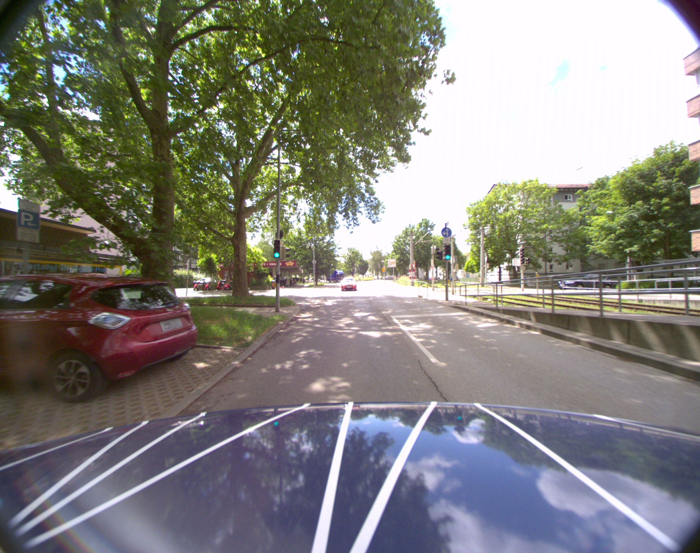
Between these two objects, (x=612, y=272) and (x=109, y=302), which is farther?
(x=612, y=272)

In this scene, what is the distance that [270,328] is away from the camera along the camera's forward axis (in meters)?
7.27

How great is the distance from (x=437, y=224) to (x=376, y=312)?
170 feet

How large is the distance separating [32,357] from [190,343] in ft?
5.45

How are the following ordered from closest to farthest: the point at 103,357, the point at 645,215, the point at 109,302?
the point at 103,357 < the point at 109,302 < the point at 645,215

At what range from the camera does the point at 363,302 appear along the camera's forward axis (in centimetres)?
1604

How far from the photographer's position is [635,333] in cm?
418

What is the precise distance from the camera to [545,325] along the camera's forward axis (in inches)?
244

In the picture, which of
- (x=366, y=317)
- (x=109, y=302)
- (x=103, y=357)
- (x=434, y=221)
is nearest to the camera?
(x=103, y=357)

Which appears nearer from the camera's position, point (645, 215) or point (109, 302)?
point (109, 302)

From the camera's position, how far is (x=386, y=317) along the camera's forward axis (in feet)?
33.3

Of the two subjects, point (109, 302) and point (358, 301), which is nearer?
point (109, 302)

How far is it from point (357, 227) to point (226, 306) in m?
10.6

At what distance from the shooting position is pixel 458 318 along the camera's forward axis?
9165mm

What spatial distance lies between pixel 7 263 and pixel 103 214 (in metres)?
9.18

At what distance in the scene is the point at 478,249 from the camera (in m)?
36.2

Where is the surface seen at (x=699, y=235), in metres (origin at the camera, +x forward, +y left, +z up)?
(15.02, -21.27, 2.70)

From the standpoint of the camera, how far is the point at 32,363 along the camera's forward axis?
2884 millimetres

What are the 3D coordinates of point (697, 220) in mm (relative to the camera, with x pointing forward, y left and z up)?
(16394, -23120, 3893)

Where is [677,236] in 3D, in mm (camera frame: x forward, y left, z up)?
(16825, -22308, 2903)

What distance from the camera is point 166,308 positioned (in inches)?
158

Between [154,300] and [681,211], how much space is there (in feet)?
99.8

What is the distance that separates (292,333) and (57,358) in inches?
203
